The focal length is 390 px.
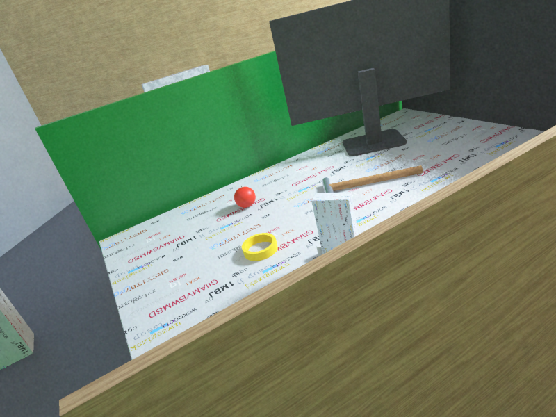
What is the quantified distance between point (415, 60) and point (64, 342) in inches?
92.49

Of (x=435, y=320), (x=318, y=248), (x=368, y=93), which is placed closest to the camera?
(x=435, y=320)

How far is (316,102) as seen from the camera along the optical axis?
1428mm

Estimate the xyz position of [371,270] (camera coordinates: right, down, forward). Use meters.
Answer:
(0.116, 0.077, 0.488)

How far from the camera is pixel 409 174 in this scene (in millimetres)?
1213

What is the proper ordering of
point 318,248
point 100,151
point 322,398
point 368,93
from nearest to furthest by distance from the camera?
point 322,398
point 318,248
point 100,151
point 368,93

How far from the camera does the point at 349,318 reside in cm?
49.9

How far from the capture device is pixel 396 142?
1.45 m

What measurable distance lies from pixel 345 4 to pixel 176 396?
1.27 m

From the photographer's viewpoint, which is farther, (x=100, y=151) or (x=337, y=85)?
(x=337, y=85)

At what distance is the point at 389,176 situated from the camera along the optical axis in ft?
3.99

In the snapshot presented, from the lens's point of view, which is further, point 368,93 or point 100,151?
point 368,93

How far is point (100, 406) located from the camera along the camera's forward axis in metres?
0.36

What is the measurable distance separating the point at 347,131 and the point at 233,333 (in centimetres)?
142.4

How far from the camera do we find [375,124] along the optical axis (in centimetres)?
144.7

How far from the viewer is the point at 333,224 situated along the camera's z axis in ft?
2.87

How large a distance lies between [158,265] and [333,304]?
74.9 centimetres

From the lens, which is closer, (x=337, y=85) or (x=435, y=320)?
(x=435, y=320)

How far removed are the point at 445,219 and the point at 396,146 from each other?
37.77 inches

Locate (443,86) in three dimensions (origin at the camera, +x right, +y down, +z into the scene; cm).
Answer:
(59.7, -44.0, 141.3)

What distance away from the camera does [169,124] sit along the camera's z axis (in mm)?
1334

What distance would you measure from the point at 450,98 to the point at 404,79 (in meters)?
0.27

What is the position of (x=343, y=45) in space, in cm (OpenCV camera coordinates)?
(22.4, -55.6, 133.7)
